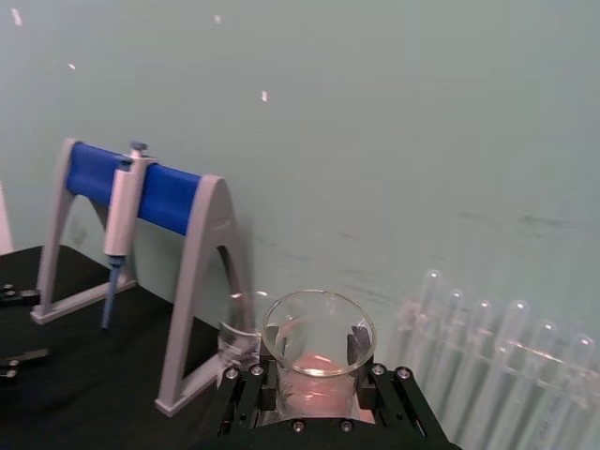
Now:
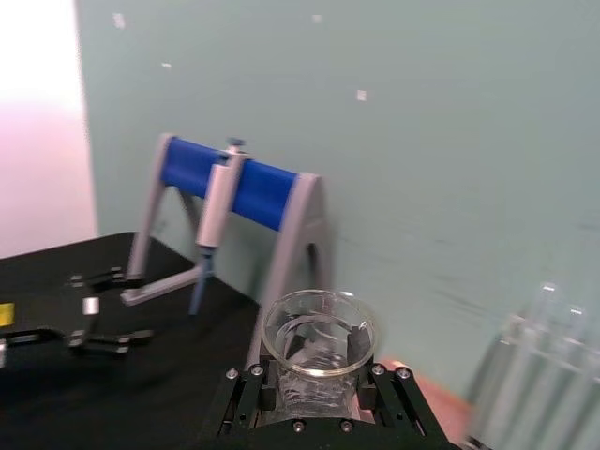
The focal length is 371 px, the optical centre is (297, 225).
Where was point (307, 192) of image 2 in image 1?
[211, 194]
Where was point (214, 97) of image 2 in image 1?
[123, 101]
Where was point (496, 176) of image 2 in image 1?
[386, 173]
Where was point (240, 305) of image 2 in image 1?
[160, 313]
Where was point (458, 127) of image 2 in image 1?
[351, 127]
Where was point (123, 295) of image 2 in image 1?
[33, 313]
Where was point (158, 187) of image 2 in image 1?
[64, 196]
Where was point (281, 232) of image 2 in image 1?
[187, 235]
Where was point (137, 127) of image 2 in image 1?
[46, 133]
